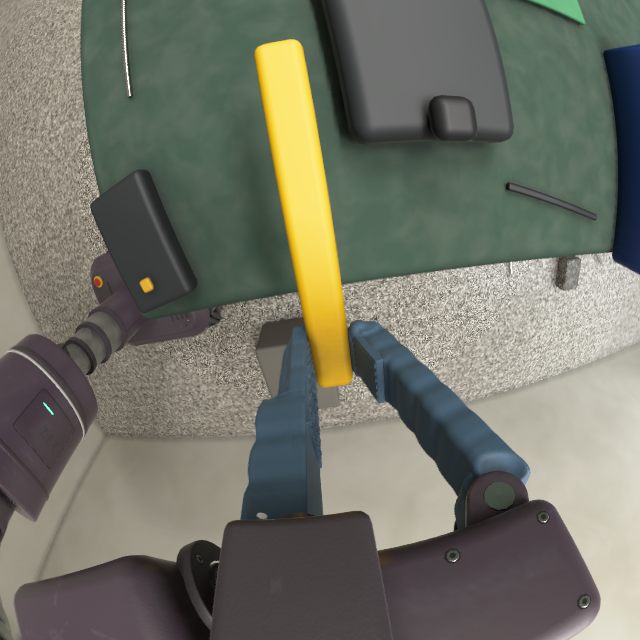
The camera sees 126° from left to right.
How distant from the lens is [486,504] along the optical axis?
0.068m

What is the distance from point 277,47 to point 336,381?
20.6 centimetres

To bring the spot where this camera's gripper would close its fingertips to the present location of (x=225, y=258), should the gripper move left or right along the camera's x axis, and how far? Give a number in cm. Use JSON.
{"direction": "left", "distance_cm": 11.7}

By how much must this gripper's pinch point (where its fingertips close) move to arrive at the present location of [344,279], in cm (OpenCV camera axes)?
(3.8, -7.2, 17.8)

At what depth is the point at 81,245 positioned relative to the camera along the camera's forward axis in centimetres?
102.9

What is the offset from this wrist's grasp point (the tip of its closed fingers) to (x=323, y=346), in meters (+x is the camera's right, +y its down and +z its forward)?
(0.008, -0.002, -0.021)

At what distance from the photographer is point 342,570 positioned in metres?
0.038

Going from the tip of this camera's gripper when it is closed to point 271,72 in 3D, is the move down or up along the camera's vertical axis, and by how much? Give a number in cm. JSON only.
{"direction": "up", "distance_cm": 14.3}

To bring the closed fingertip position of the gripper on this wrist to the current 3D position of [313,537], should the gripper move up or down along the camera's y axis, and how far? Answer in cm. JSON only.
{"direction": "down", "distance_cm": 2.3}

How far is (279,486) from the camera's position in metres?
0.086

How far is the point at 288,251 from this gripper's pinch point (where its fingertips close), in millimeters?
191

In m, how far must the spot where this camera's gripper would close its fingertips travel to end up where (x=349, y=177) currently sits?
0.223

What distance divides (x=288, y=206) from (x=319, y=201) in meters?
0.016

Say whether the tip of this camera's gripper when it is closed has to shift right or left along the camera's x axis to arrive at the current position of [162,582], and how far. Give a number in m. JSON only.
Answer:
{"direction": "left", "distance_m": 0.028}

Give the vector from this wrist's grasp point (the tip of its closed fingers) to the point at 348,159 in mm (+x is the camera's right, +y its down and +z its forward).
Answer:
(39, -208, 103)

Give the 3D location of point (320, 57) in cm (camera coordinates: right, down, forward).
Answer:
(0.1, -30.6, 24.2)

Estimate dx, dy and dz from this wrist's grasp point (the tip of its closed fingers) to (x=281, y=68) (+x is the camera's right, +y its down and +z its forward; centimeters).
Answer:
(-1.4, -14.5, -9.6)

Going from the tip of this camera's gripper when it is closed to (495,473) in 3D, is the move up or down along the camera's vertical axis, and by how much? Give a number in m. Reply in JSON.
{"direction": "down", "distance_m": 0.033}

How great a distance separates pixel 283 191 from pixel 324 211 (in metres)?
0.024

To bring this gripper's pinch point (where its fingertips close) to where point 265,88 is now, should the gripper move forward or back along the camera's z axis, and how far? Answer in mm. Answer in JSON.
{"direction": "back", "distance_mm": 90}
